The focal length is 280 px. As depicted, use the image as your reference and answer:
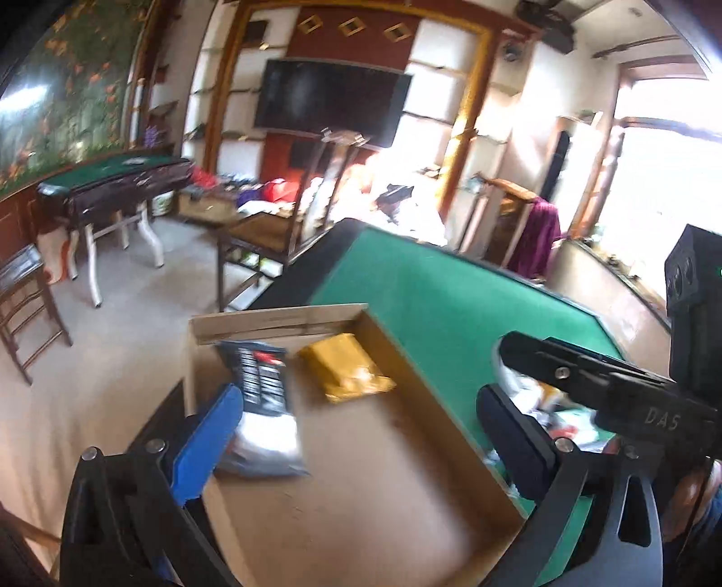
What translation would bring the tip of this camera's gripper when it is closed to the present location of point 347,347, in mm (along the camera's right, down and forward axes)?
(-13, 9, 149)

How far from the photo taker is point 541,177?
5.221 feet

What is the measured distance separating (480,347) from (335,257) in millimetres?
309

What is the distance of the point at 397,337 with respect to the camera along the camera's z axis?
1.221 feet

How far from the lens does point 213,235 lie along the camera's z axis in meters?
2.052

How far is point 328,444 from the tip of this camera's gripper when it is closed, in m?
0.120

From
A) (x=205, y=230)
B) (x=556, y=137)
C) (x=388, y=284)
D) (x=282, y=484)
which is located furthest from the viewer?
(x=205, y=230)

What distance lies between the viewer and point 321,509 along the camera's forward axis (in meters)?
0.163

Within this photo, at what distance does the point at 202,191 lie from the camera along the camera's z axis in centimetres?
144.8

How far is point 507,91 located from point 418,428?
94.35 inches

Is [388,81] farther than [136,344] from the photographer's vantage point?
Yes

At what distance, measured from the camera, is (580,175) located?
1380 mm

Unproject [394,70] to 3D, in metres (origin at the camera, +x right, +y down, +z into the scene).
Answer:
(0.253, -1.735, 1.513)

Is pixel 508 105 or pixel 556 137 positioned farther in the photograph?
pixel 508 105

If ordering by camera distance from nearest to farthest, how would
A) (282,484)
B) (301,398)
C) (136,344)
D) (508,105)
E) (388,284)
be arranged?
(282,484)
(301,398)
(388,284)
(136,344)
(508,105)

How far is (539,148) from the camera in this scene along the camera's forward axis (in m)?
1.556

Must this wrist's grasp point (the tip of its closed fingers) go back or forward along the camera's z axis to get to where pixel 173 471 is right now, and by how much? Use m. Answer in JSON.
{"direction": "back", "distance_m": 0.079}

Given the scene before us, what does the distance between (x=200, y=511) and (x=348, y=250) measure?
1.674 feet

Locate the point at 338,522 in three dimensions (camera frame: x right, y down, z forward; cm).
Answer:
(-1.6, 16.1, 15.7)

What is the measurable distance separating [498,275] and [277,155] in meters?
2.191

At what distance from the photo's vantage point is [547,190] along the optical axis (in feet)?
5.083

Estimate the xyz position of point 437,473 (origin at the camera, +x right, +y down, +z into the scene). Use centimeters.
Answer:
(6.9, 15.3, 20.9)

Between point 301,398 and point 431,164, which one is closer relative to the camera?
point 301,398

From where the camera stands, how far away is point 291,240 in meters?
1.014

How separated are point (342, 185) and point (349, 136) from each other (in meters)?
1.166

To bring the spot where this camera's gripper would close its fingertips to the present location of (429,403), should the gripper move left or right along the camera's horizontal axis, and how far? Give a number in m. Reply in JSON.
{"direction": "right", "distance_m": 0.065}

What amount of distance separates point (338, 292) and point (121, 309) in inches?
59.70
